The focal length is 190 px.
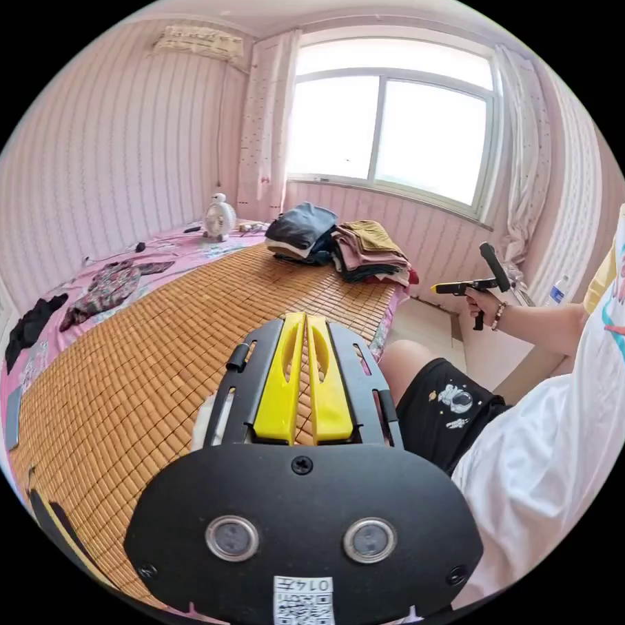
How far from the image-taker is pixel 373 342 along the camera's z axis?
0.524m

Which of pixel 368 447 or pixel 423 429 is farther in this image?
pixel 423 429

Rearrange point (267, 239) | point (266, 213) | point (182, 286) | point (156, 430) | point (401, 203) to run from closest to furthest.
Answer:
point (156, 430)
point (182, 286)
point (267, 239)
point (401, 203)
point (266, 213)

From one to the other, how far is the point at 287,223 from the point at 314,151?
1412mm

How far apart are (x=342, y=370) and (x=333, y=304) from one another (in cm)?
56.1

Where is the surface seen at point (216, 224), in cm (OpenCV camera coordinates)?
(-61.2, -55.9, 107.5)

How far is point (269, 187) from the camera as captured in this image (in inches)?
64.49

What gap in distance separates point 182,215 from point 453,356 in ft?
8.584

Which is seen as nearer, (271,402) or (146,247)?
(271,402)

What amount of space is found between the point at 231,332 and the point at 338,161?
1.817 metres

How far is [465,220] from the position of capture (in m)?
1.148

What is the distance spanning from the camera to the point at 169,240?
111.0 centimetres

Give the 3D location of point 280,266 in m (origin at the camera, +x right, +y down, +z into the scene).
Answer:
(-0.141, -0.206, 0.846)

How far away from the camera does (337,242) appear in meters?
0.838

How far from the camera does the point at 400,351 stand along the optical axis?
0.434 meters

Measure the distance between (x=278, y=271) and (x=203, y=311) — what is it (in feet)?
1.177

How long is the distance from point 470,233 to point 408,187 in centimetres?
63.9

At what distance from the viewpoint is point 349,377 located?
0.081 metres

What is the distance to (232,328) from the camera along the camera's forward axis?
513mm

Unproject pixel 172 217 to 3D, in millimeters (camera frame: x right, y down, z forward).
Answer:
(-1284, -880, 1383)

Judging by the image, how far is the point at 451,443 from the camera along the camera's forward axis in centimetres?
20.6

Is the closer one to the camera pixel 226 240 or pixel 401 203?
pixel 226 240

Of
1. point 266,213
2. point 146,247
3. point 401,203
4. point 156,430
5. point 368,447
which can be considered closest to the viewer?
point 368,447
